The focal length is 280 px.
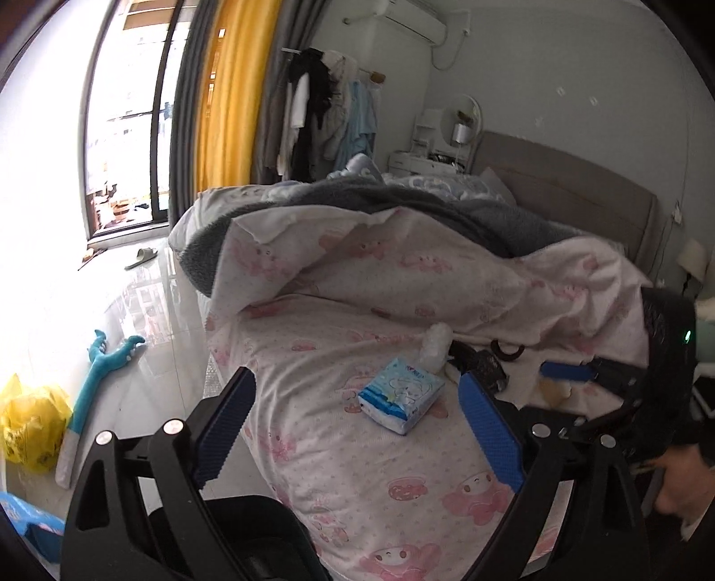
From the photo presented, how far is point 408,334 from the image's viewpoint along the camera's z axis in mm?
329

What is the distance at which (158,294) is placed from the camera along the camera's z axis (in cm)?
105.0

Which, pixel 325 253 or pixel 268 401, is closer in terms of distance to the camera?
pixel 268 401

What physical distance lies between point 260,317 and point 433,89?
2920 mm

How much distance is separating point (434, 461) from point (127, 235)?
87.46 inches

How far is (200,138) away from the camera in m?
1.34

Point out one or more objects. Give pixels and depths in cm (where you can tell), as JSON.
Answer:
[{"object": "blue box", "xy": [27, 521]}, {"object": "pink-print bedsheet", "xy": [358, 469], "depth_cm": 19.1}]

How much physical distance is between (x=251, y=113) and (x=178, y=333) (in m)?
1.50

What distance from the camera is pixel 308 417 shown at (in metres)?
0.24

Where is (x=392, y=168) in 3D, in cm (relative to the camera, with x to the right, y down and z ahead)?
(35.6, -122.8, 243.8)

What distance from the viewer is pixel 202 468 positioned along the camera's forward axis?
62mm

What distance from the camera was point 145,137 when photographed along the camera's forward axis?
1477 millimetres

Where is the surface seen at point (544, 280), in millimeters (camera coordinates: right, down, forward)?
(327, -26, 393)

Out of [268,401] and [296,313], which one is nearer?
[268,401]

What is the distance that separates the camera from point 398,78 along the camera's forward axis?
6.498 ft

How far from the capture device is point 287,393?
0.854 ft

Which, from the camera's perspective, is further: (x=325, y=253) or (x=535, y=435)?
(x=325, y=253)

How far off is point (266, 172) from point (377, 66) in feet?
4.74
